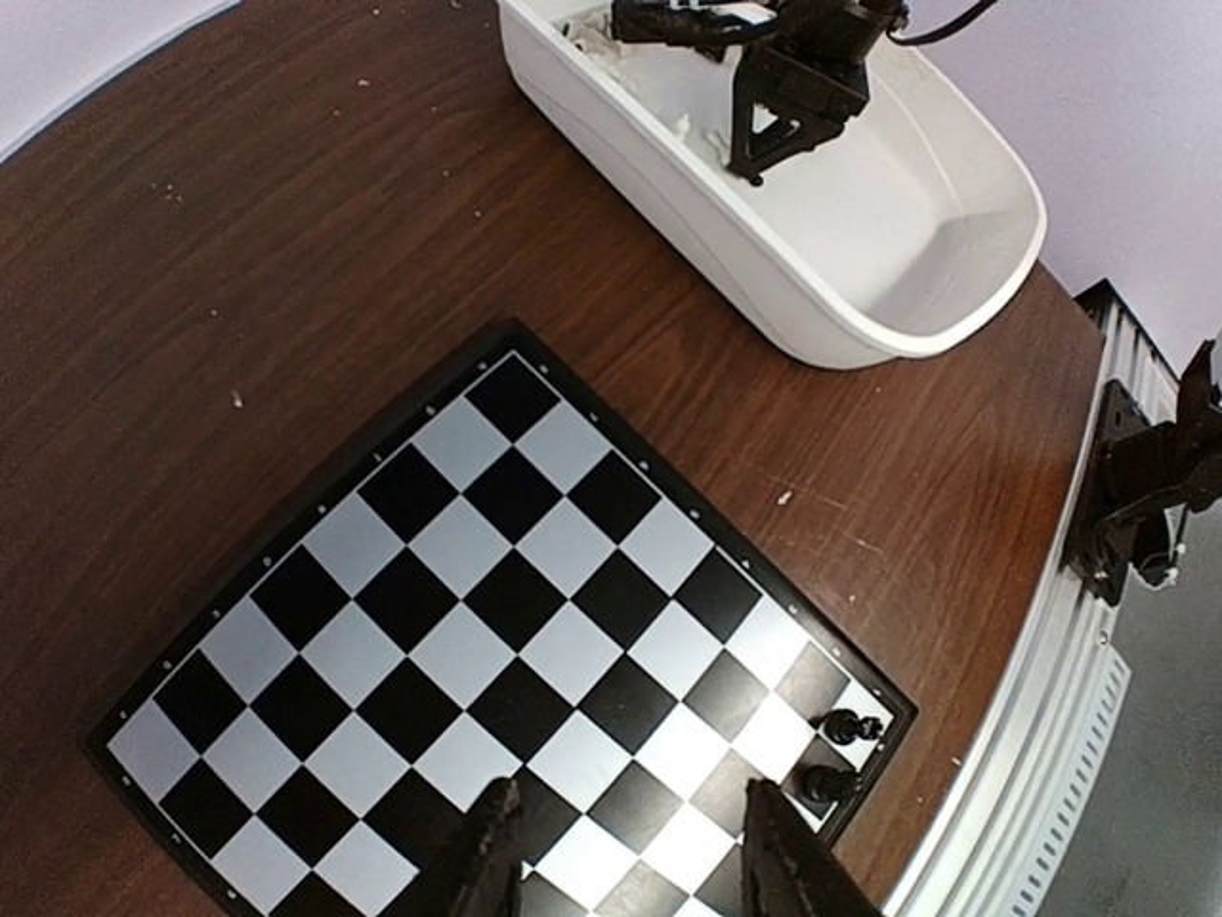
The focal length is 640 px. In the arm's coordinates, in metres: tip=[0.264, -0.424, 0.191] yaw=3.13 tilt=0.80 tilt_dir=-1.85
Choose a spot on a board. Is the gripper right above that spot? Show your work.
Board: pixel (499, 593)
Spot straight below the gripper: (527, 740)
Gap right in the picture ≈ -0.013 m
Gap up in the picture ≈ 0.060 m
Picture right, in the arm's axes = (cos(yaw), sin(yaw)) = (cos(3.13), sin(3.13)) = (-1.000, 0.012)
Picture up, in the arm's axes = (-sin(yaw), cos(yaw)) = (-0.012, -1.000)
Move = gap right * picture right + gap up * picture up = -0.013 * (-1.000, 0.012) + 0.060 * (-0.012, -1.000) = (0.012, -0.060) m
Target = tip + move = (0.264, -0.424) + (0.012, -0.060) = (0.276, -0.484) m
Distance to move = sqrt(0.012^2 + (-0.060)^2) = 0.061 m
Lined up (within 0.02 m)? 0.061 >= 0.02, so no
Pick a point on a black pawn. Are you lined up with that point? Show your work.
Black pawn: pixel (846, 726)
Spot straight below the gripper: (527, 740)
Gap right in the picture ≈ 0.144 m
Gap up in the picture ≈ 0.002 m
Picture right, in the arm's axes = (cos(yaw), sin(yaw)) = (cos(3.13), sin(3.13)) = (-1.000, 0.012)
Picture up, in the arm's axes = (-sin(yaw), cos(yaw)) = (-0.012, -1.000)
Move = gap right * picture right + gap up * picture up = 0.144 * (-1.000, 0.012) + 0.002 * (-0.012, -1.000) = (-0.144, 0.000) m
Target = tip + move = (0.264, -0.424) + (-0.144, 0.000) = (0.120, -0.424) m
Distance to move = sqrt((-0.144)^2 + 0.000^2) = 0.144 m
Lined up (within 0.02 m)? 0.144 >= 0.02, so no
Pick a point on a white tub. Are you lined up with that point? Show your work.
White tub: pixel (875, 249)
Spot straight below the gripper: (527, 740)
Gap right in the picture ≈ 0.215 m
Gap up in the picture ≈ 0.297 m
Picture right, in the arm's axes = (cos(yaw), sin(yaw)) = (cos(3.13), sin(3.13)) = (-1.000, 0.012)
Picture up, in the arm's axes = (-sin(yaw), cos(yaw)) = (-0.012, -1.000)
Move = gap right * picture right + gap up * picture up = 0.215 * (-1.000, 0.012) + 0.297 * (-0.012, -1.000) = (-0.219, -0.294) m
Target = tip + move = (0.264, -0.424) + (-0.219, -0.294) = (0.045, -0.718) m
Distance to move = sqrt((-0.219)^2 + (-0.294)^2) = 0.367 m
Lined up (within 0.02 m)? 0.367 >= 0.02, so no
